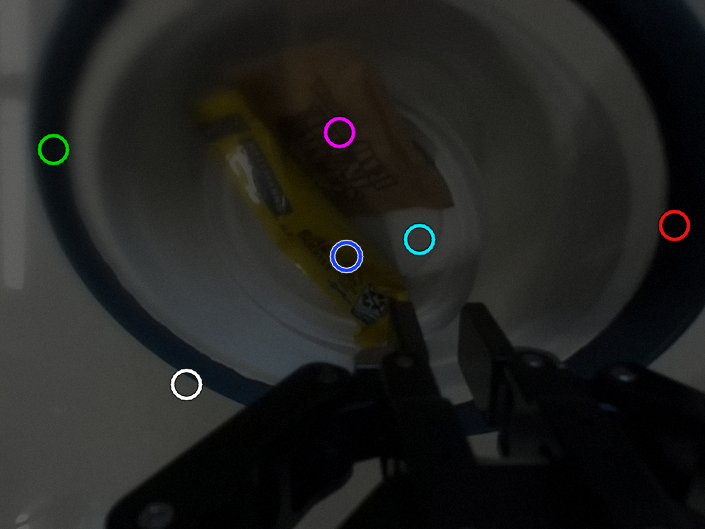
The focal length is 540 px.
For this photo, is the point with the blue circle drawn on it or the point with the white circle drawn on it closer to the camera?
point with the blue circle drawn on it

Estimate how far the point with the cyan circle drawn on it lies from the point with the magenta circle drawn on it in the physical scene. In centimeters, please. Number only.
5.7

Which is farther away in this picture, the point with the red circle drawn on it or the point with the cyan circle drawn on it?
point with the cyan circle drawn on it

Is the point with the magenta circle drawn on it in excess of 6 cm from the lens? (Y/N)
Y

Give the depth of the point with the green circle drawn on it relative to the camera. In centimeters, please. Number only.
14.2

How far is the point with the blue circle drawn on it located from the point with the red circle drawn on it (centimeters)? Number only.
8.8

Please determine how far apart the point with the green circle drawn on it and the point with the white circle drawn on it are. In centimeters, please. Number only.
21.4

